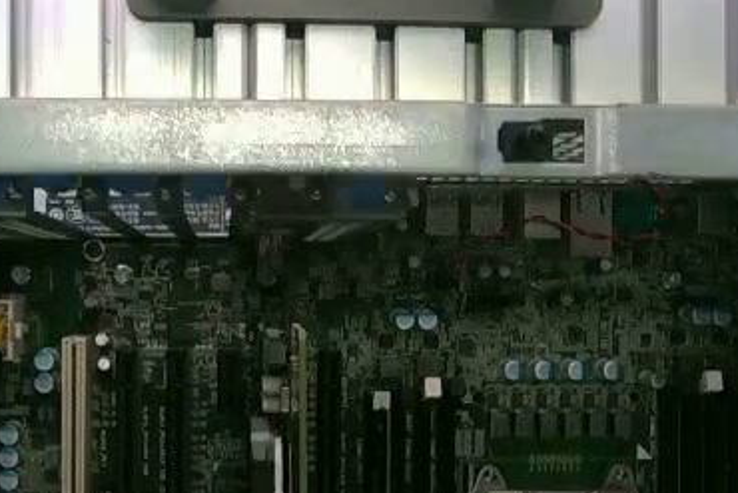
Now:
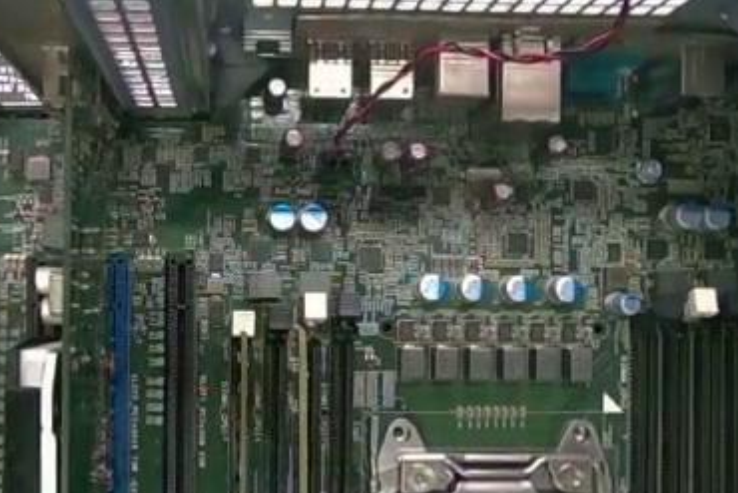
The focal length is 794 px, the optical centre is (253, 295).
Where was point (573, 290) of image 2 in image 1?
[616, 371]
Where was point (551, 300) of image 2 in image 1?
[599, 377]
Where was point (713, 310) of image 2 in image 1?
[719, 387]
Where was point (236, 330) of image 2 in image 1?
[376, 405]
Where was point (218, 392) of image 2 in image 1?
[354, 445]
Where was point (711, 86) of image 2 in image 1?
[719, 224]
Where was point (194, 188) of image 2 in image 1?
[337, 295]
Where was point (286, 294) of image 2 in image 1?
[405, 374]
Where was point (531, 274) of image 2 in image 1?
[585, 357]
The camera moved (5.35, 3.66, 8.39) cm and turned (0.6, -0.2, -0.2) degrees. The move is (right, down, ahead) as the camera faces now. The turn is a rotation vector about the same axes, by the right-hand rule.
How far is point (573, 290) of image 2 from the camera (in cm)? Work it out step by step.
In image 1: (616, 371)
Lens distortion: small
With the camera's turn undone = (616, 371) rotated by (-0.6, 0.2, 0.2) degrees = (619, 381)
Shift in y = 381 - 290 = 91 px
Pixels from centre = 381 - 295 = 86 px
Depth = (focal length · move down - pixels from centre · move ahead) / shift = (794 · 3.66 - 86 · 8.39) / 91 = (2906.04 - 721.54) / 91 = 2184.5 / 91 = 24.0 cm
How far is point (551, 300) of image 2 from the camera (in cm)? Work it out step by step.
In image 1: (599, 377)
Lens distortion: small
With the camera's turn undone = (599, 377) rotated by (-0.6, 0.2, 0.2) degrees = (602, 387)
Shift in y = 387 - 300 = 87 px
Pixels from centre = 387 - 295 = 92 px
Depth = (focal length · move down - pixels from centre · move ahead) / shift = (794 · 3.66 - 92 · 8.39) / 87 = (2906.04 - 771.88) / 87 = 2134.16 / 87 = 24.5 cm
